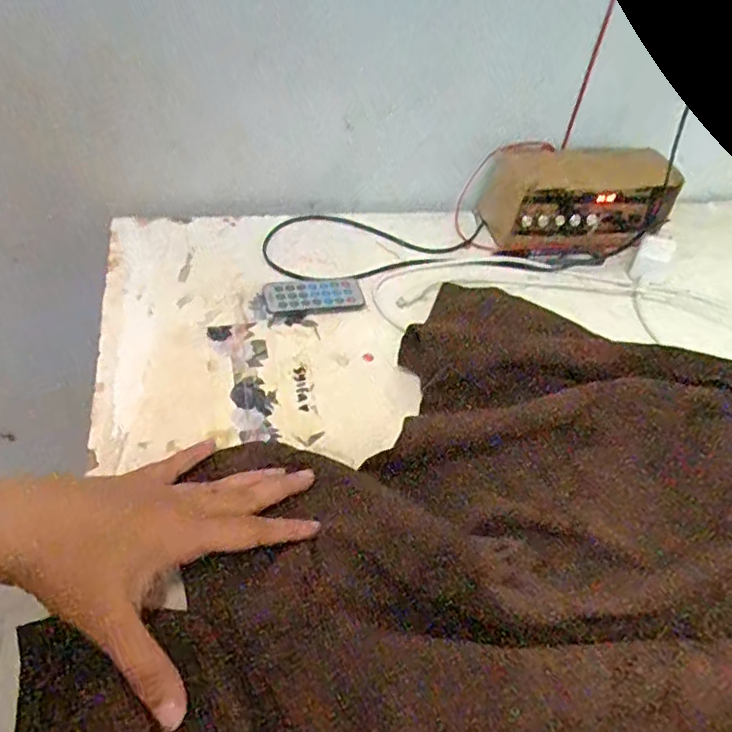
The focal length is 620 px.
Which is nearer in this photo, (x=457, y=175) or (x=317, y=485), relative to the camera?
(x=317, y=485)

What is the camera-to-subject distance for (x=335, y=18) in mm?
487

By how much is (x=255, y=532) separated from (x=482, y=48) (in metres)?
0.56

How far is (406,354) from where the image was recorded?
1.559 feet

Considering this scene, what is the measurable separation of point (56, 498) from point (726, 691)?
0.35 metres

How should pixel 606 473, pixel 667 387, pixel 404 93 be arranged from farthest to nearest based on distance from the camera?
pixel 404 93, pixel 667 387, pixel 606 473

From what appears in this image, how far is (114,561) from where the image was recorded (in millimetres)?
311

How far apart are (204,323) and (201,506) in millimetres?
189

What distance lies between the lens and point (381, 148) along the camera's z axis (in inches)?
25.21

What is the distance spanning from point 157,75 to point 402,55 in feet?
0.93

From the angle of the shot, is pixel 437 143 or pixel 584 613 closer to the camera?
pixel 584 613

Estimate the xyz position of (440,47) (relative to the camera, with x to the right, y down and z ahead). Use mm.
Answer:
(74, -318, 615)

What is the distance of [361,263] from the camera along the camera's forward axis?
0.61 meters

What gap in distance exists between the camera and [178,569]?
32.9 cm

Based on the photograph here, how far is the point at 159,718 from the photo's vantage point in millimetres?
295

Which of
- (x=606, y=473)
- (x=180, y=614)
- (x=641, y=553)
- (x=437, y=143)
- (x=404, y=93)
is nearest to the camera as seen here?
(x=180, y=614)

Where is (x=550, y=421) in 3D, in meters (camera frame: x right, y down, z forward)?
(0.125, 0.038, 0.417)

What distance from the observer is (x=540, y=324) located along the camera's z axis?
480mm

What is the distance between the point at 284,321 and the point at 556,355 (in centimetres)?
22.0

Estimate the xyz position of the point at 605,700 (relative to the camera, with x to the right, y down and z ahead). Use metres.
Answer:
(0.119, 0.167, 0.307)

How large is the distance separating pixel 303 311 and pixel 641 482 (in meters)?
0.29

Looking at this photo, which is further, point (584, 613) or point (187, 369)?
point (187, 369)

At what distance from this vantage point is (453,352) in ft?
1.51
